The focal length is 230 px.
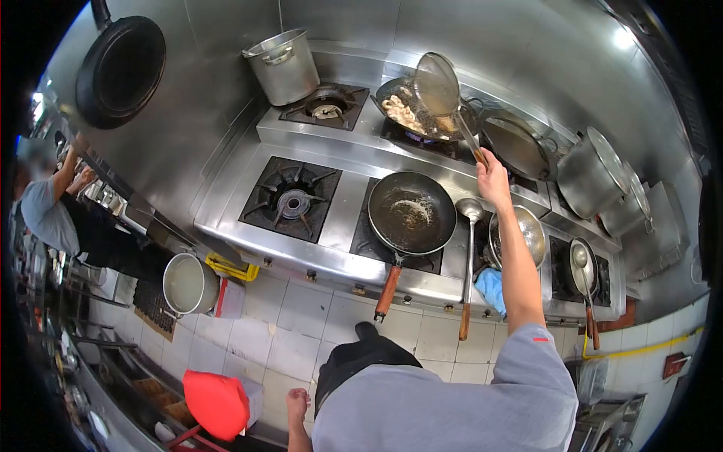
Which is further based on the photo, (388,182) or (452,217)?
(388,182)

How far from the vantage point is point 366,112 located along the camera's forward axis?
82.5 cm

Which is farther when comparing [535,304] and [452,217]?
[452,217]

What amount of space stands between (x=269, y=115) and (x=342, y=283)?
1.02m

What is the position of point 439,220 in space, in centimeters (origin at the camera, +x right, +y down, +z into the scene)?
(25.2, -2.4, 75.1)

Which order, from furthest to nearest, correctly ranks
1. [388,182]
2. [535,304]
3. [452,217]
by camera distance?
[388,182], [452,217], [535,304]

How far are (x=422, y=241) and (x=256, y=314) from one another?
1143 millimetres

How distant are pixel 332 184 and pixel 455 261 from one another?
50.5cm

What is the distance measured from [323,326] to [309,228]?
83.9 centimetres

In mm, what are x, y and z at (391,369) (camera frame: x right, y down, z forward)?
(59, 309, 433)

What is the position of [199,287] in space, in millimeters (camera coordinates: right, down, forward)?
(-707, 255, 787)

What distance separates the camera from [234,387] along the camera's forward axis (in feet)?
2.46

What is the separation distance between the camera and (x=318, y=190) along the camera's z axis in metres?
0.81

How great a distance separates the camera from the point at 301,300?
1.33 m

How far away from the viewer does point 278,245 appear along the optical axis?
2.353ft

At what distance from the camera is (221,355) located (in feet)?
3.64

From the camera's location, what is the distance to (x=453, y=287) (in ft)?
2.32

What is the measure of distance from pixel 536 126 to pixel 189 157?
1.42 m

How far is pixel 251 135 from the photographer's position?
85.7 cm

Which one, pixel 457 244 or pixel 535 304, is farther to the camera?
pixel 457 244

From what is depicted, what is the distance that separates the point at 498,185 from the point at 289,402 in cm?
78.0

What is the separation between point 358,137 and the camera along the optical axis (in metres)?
0.80

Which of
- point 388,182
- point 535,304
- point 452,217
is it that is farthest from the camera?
point 388,182
